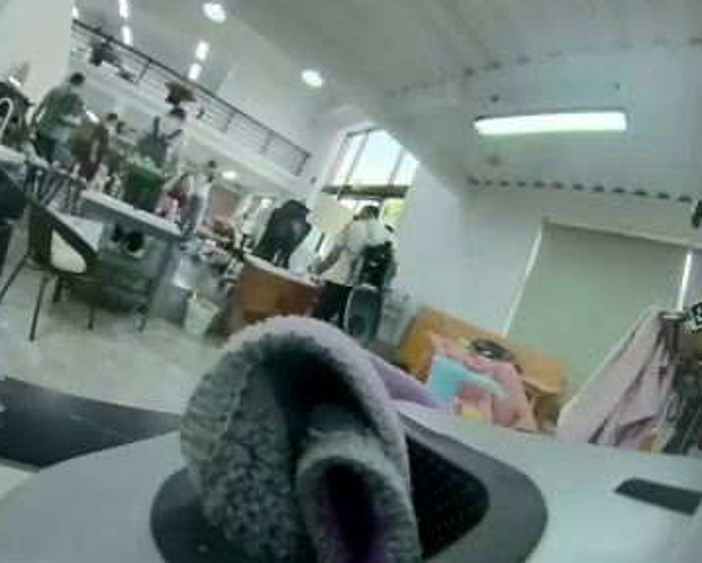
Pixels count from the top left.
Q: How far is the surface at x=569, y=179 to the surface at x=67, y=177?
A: 5.77 m
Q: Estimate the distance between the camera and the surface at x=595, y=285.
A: 2.91 m
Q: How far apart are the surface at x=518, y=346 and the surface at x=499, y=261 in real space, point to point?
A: 1.15 m
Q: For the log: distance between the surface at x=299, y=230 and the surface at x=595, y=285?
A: 3.37 m
